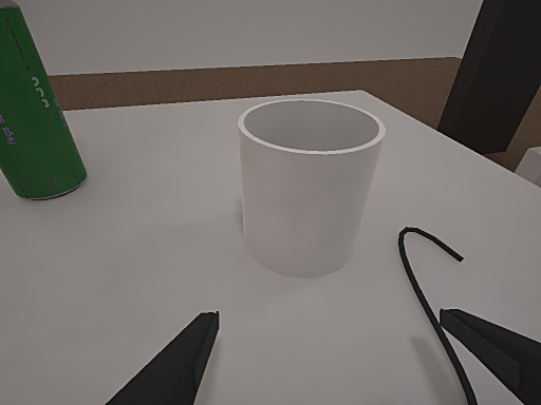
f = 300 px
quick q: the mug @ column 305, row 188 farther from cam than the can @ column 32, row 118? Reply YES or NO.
NO
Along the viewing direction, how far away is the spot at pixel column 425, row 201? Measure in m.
0.244 m
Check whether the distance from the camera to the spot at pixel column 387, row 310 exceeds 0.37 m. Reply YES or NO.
NO
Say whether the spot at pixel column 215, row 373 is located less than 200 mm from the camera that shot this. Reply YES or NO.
YES
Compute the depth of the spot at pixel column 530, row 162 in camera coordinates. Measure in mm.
1163 mm
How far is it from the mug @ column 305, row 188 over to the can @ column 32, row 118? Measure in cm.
19.9 cm
